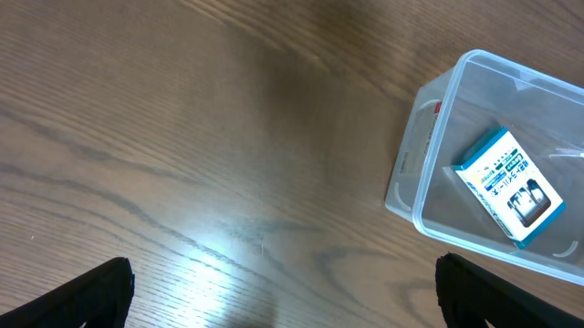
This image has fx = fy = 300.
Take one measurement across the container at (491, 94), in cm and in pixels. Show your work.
Actual span ≈ 18.4 cm
Edge pixels: (480, 252), (537, 71)
Span in pixels = √((537 − 480)² + (252 − 71)²) = 190 px
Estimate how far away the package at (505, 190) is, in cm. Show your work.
Actual span ≈ 7.5 cm
Edge pixels: (485, 207), (535, 167)
Span in pixels = √((535 − 485)² + (207 − 167)²) = 64 px
Distance from the camera = focal length × actual span ÷ span in pixels = 300 × 7.5 ÷ 64 = 35.2 cm
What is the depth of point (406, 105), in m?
0.38
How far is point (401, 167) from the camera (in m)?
0.35
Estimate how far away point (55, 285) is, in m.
0.33
